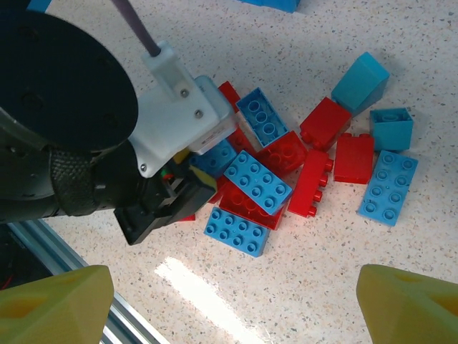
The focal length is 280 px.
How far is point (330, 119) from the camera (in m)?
0.268
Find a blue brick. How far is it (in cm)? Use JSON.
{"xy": [393, 173], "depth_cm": 25.1}
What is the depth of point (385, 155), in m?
0.252
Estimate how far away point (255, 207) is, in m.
0.285
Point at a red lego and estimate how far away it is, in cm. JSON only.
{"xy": [328, 121], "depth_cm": 26.8}
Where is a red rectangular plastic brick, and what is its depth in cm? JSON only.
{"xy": [355, 150], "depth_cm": 25.4}
